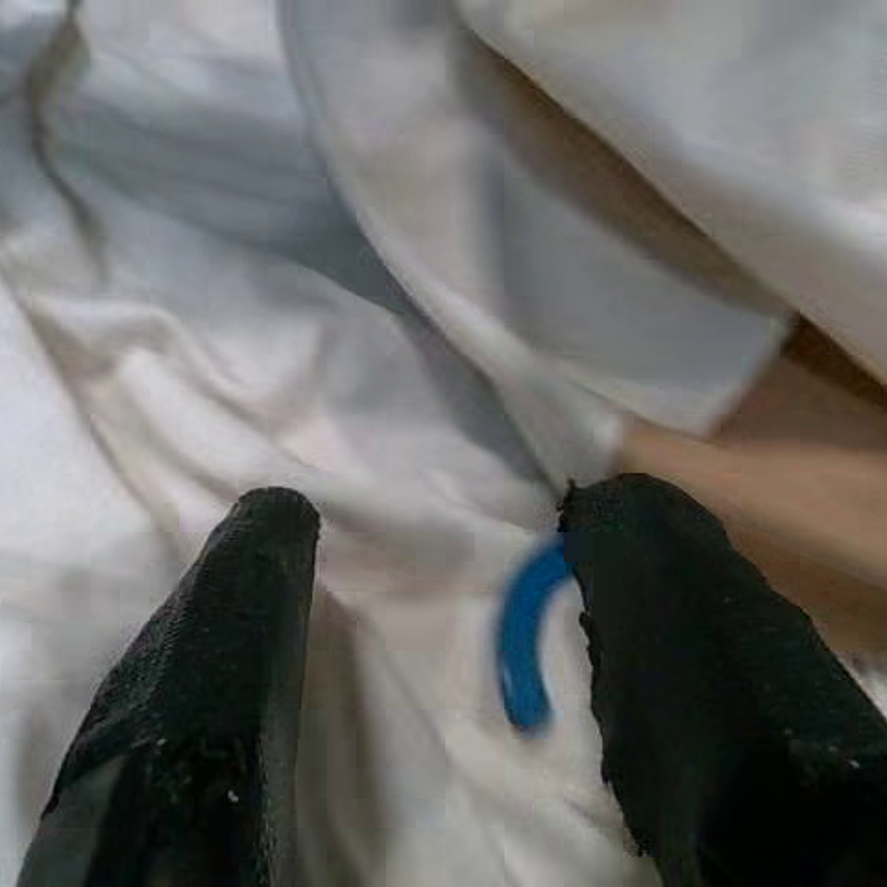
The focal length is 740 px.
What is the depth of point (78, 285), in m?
0.133
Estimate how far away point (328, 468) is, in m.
0.119
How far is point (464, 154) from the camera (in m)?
0.103
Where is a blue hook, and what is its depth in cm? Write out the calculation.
Location: (527, 640)
Endpoints: (516, 729), (538, 545)
Span in the image = √((538 − 516)² + (729 − 545)²) = 185 px
True span ≈ 2.5 cm
Distance = focal length × true span / span in the image = 740 × 2.5 / 185 = 10.0 cm
